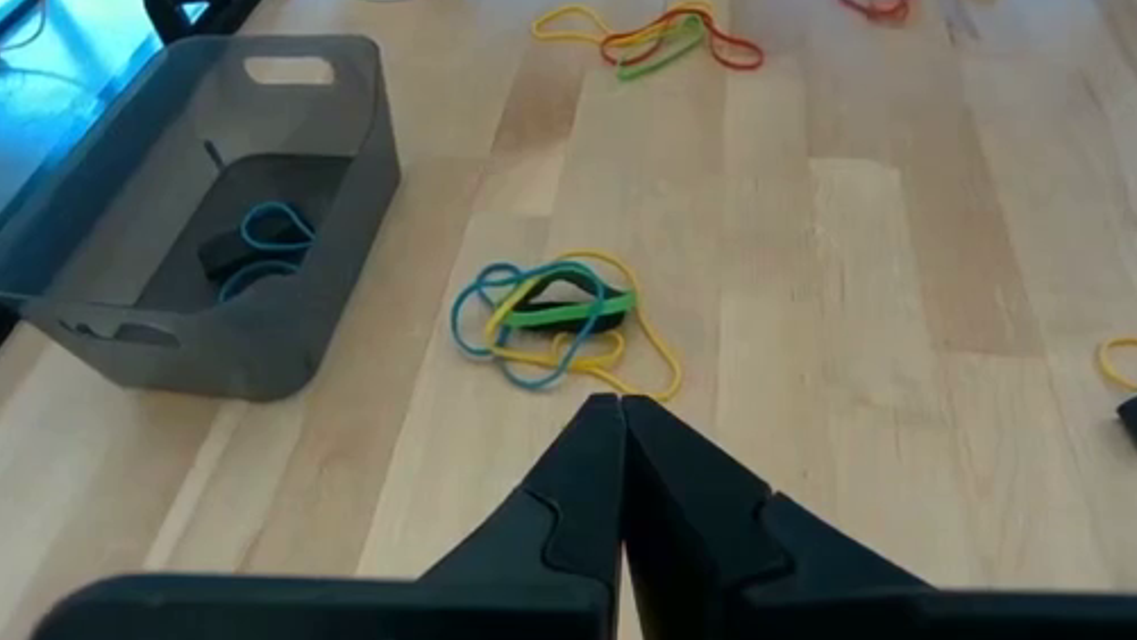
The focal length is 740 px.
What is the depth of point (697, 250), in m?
0.388
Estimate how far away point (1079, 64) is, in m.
0.450
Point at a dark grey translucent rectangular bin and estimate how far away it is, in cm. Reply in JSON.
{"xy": [246, 123], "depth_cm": 46.1}
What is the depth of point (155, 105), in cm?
41.9
